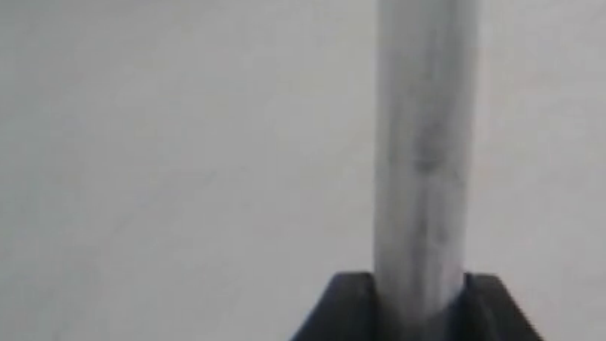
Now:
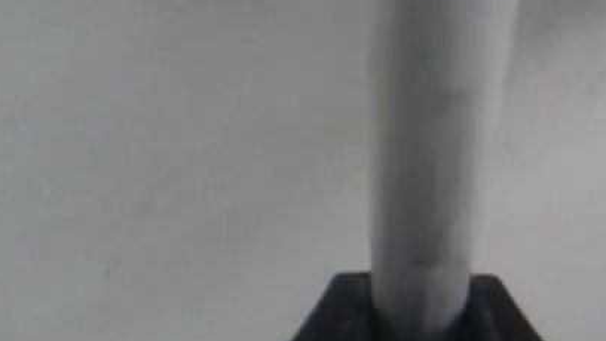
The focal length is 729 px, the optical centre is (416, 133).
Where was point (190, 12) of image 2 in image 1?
[130, 13]
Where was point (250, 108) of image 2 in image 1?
[218, 137]
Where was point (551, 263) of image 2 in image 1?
out of view
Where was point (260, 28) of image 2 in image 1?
[224, 30]
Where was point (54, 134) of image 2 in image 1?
out of view
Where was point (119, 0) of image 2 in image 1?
[37, 2]
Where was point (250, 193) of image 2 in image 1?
[226, 247]
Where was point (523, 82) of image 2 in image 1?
[584, 84]
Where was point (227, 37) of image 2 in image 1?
[182, 44]
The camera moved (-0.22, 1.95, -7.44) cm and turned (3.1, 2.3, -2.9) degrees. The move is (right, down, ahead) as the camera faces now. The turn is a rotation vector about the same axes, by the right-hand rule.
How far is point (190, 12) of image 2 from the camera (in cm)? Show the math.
Same point in image 1: (130, 13)
Lens distortion: small
Without the rotation = (130, 13) rotated by (-3.1, -2.3, 2.9) degrees = (104, 36)
Disparity in x = 104 - 190 = -86 px
Pixels from centre = 104 - 416 = -312 px
Depth = (focal length * move right - pixels from centre * move ahead) / disparity = (729 * (-0.22) - (-312) * (-7.44)) / (-86) = (-160.38 - 2321.28) / (-86) = -2481.66 / (-86) = 28.9 cm
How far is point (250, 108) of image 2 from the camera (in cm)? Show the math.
Same point in image 1: (218, 137)
Lens distortion: small
Without the rotation = (218, 137) rotated by (-3.1, -2.3, 2.9) degrees = (185, 166)
Disparity in x = 185 - 250 = -65 px
Pixels from centre = 185 - 416 = -231 px
Depth = (focal length * move right - pixels from centre * move ahead) / disparity = (729 * (-0.22) - (-231) * (-7.44)) / (-65) = (-160.38 - 1718.64) / (-65) = -1879.02 / (-65) = 28.9 cm
